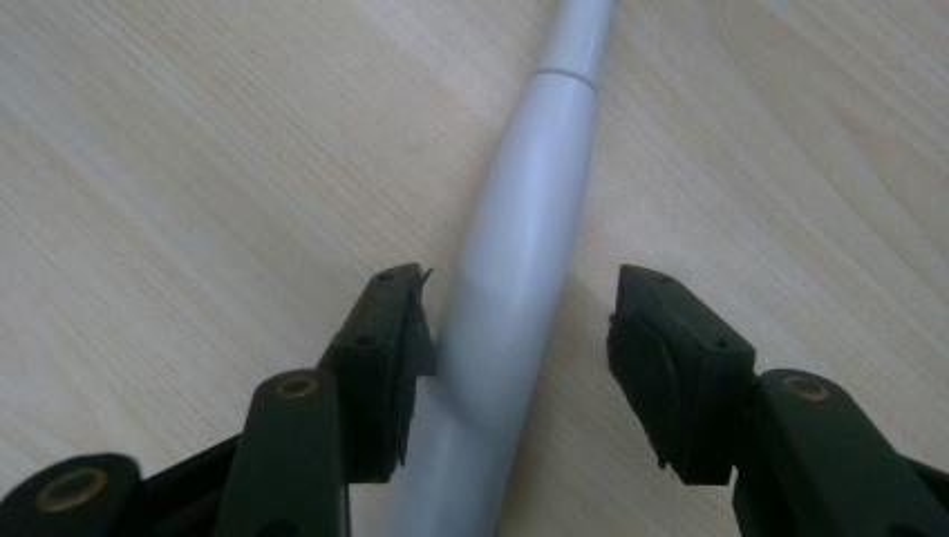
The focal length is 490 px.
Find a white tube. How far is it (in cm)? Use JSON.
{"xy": [473, 403], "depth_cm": 10.0}
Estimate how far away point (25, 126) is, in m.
0.128
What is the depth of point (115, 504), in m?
0.050
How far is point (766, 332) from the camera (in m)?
0.128
